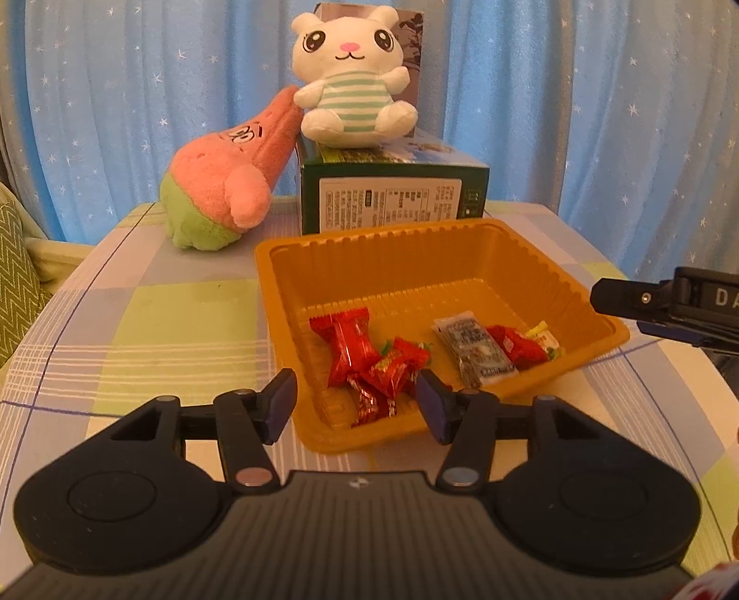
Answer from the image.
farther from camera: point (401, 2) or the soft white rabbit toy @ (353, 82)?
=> point (401, 2)
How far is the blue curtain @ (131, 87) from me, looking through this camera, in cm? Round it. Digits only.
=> 58
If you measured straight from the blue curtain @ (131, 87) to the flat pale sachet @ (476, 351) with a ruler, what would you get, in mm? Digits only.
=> 906
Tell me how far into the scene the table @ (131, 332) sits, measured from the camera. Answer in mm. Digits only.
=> 290
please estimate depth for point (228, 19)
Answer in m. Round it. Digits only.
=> 0.50
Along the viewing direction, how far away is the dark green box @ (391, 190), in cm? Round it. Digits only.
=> 35
